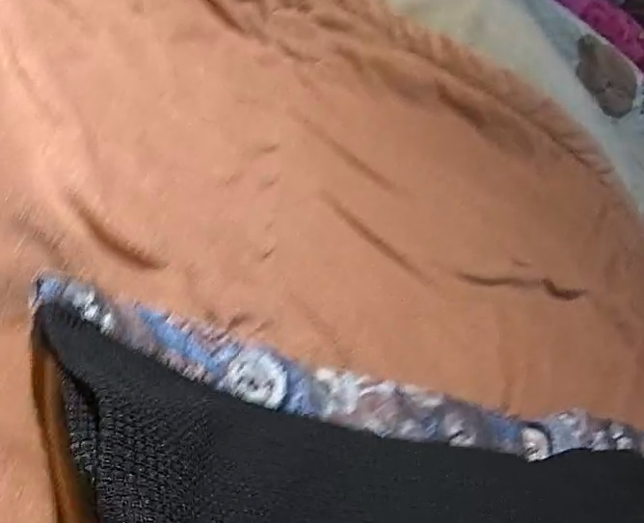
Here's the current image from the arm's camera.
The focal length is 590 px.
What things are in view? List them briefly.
orange cloth, black textured item, patterned strip, patterned cloth in the corner
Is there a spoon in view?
No, no spoon is visible.
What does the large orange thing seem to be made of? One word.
fabric
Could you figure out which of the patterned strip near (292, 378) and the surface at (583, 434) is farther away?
The surface at (583, 434).
